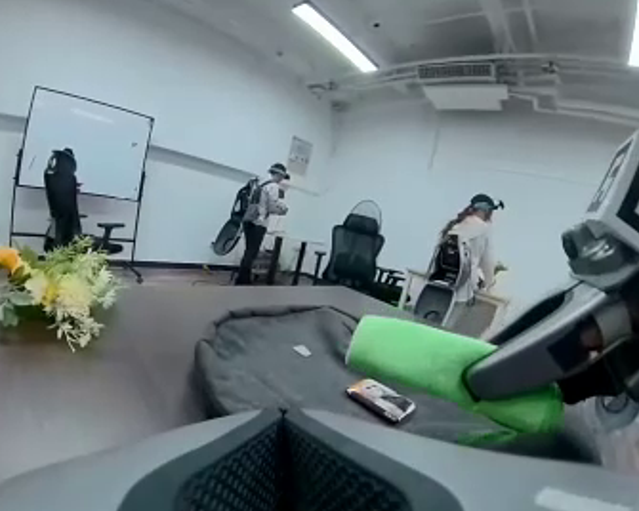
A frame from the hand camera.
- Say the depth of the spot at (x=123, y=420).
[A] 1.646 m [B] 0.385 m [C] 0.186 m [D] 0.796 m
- [C] 0.186 m
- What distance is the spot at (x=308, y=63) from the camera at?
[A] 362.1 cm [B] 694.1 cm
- [A] 362.1 cm
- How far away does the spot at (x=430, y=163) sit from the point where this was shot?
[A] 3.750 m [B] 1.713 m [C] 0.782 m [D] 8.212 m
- [A] 3.750 m
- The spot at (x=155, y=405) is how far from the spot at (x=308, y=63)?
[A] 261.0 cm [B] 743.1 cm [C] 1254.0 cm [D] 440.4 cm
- [D] 440.4 cm
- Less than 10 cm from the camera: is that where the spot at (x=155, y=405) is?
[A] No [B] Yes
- [A] No
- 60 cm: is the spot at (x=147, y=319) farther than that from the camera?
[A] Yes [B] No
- [B] No
